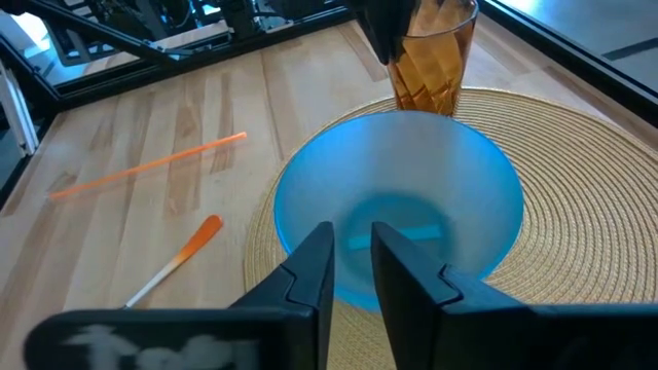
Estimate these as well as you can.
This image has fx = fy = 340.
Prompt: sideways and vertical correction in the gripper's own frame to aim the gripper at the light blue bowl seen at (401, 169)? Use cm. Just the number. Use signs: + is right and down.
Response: (5.7, 4.1)

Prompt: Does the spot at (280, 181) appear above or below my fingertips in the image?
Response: above

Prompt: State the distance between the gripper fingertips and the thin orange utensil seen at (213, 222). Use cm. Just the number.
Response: 26.5

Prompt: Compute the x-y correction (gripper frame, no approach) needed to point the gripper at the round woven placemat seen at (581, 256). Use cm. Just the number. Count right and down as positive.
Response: (17.9, 8.2)

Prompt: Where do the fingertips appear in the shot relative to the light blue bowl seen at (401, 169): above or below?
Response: below

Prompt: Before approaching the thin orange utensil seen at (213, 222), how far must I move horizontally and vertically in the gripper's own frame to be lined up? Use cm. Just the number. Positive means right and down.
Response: (-12.9, 10.1)

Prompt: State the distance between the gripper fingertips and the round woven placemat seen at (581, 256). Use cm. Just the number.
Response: 22.9

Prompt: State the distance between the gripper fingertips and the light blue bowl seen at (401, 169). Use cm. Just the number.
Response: 21.4

